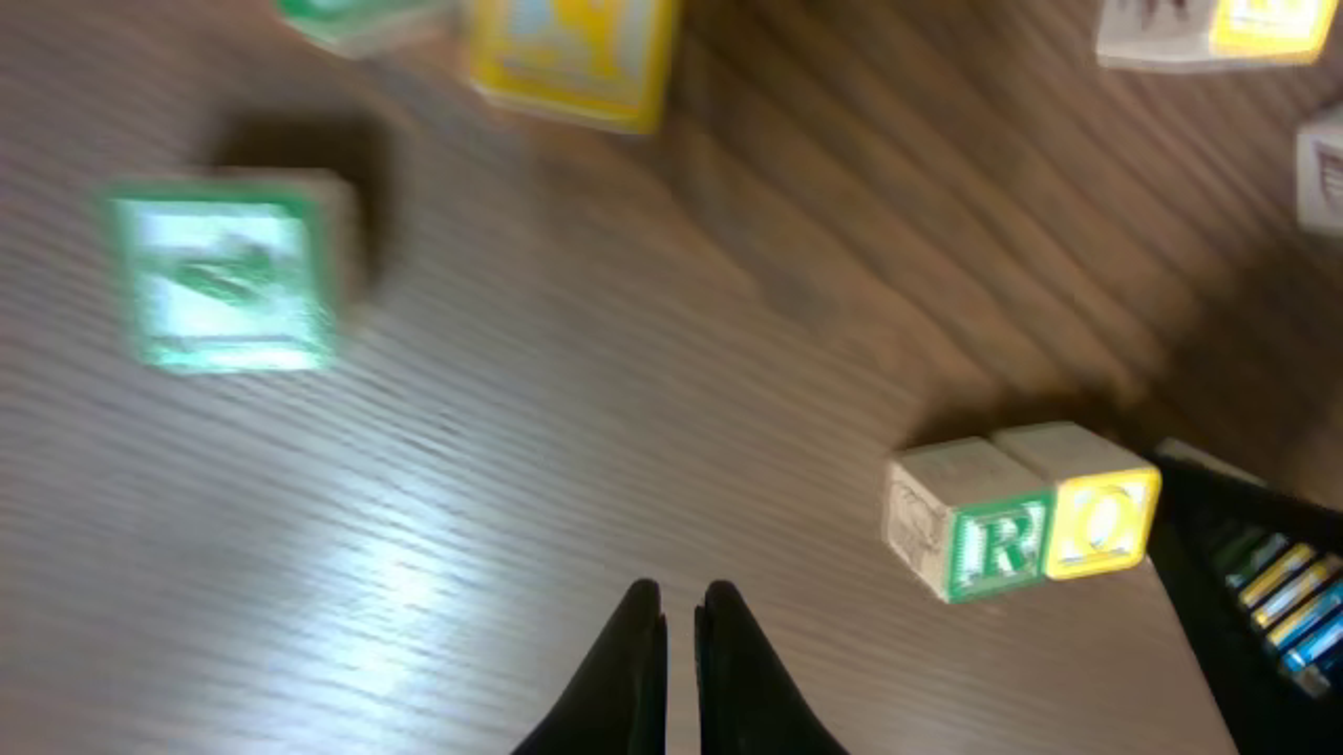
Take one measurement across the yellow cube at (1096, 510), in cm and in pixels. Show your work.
Real size ≈ 4.1 cm
Endpoints: (1062, 423), (1120, 570)
Size in pixels = √((1120 - 1062)² + (570 - 423)²) = 158 px
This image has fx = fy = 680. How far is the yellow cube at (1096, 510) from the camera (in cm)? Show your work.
Distance from the camera = focal length · real size / size in pixels = 680 · 4.1 / 158 = 17.6 cm
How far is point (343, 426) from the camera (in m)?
0.154
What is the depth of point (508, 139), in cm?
14.1
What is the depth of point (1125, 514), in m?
0.175
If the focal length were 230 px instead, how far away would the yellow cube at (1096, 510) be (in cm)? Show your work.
Distance from the camera = focal length · real size / size in pixels = 230 · 4.1 / 158 = 6.0 cm
